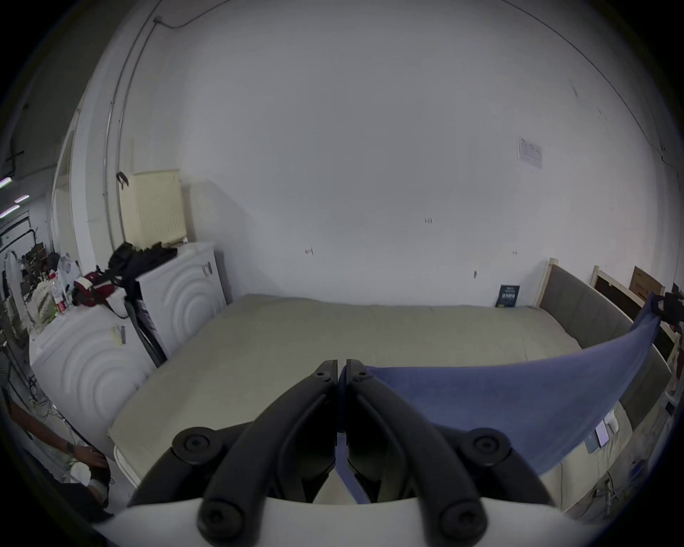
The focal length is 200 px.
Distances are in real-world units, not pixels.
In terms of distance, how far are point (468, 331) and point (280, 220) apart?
1.170 m

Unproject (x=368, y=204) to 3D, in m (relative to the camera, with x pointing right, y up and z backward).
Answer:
(0.134, 0.362, -1.005)

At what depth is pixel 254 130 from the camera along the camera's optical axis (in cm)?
90.6

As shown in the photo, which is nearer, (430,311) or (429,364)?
(429,364)

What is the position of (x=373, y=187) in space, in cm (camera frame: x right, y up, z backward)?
(15.7, 44.6, -96.7)

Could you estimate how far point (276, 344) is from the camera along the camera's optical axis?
0.793 m

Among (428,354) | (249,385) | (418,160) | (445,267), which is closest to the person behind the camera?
(249,385)

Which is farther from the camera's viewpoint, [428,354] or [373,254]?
[373,254]

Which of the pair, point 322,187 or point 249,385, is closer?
point 249,385

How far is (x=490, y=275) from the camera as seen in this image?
1038mm

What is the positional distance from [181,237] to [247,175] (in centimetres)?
60.8

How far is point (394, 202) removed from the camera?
0.982 meters

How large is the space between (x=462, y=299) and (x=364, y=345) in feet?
2.441

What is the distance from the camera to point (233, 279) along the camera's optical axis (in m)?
1.302

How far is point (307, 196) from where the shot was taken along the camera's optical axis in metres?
1.030

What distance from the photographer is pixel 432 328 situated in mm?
897

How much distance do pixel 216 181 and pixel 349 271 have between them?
1039 mm

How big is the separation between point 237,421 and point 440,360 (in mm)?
750

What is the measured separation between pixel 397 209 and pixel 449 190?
31.0 cm

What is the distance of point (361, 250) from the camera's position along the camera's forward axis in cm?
110.2

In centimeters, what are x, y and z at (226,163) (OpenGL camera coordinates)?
(-71.9, 68.5, -100.2)

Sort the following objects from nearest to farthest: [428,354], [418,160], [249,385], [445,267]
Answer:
[249,385]
[428,354]
[418,160]
[445,267]

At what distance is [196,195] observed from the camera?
3.611 ft
